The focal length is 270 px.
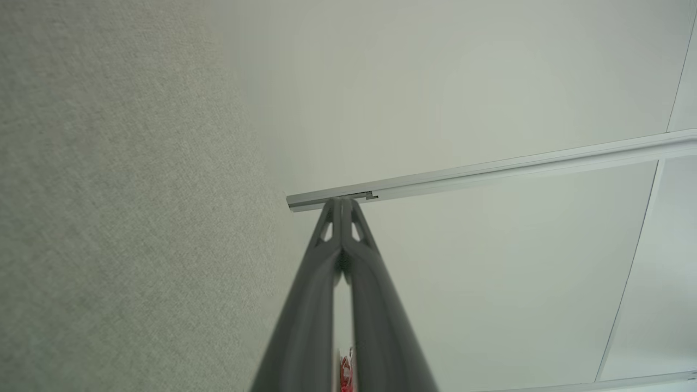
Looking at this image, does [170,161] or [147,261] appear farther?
[170,161]

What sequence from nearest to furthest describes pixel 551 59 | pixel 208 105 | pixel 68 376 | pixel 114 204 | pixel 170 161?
pixel 68 376 < pixel 114 204 < pixel 170 161 < pixel 208 105 < pixel 551 59

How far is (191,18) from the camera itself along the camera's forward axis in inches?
10.97

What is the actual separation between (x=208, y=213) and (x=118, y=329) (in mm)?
110

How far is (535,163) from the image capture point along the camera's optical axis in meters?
0.695

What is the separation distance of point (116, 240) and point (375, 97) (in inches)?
23.40

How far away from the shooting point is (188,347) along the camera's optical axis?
0.625 feet

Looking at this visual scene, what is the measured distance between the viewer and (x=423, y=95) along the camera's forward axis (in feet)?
2.114

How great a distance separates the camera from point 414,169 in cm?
73.0

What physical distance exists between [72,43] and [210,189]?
139 mm

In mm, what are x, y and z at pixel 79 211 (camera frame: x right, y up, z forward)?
(-145, -14, 137)

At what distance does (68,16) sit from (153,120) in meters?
0.075

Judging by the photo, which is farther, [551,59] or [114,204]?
[551,59]

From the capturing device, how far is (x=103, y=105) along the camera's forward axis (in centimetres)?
16.0

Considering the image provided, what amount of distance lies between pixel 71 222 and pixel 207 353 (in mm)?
140

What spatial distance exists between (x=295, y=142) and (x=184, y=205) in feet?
1.716

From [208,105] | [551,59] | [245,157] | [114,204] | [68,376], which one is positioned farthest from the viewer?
[551,59]

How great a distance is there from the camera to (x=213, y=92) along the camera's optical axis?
0.290m

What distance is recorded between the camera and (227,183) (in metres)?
0.279

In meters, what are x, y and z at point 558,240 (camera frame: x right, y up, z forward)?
(0.621, -0.162, 0.778)

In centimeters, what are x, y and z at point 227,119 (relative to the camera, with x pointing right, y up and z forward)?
(-14.1, 7.8, 31.0)

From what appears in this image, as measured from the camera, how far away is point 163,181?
0.643ft
